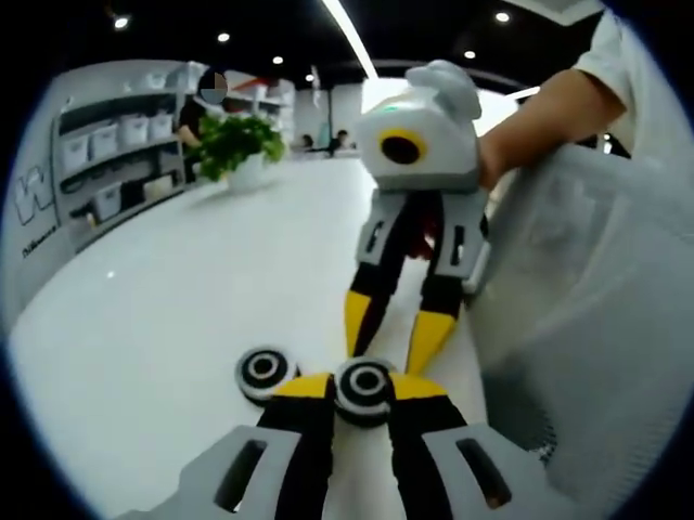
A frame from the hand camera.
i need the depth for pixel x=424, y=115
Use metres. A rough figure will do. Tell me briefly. Pixel x=424, y=115 appears at a camera distance of 0.10 metres.
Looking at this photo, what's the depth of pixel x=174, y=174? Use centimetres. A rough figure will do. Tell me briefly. Pixel x=174, y=174 appears at a camera distance of 197 centimetres.
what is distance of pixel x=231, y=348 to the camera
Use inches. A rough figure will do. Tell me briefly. The distance between the lens and pixel x=231, y=348 is 6 inches.
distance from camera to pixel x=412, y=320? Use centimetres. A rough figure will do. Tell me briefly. From where the picture was taken, pixel x=412, y=320 is about 19 centimetres away.
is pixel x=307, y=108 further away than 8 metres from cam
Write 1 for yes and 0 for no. 0
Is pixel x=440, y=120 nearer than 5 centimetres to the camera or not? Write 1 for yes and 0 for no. 0
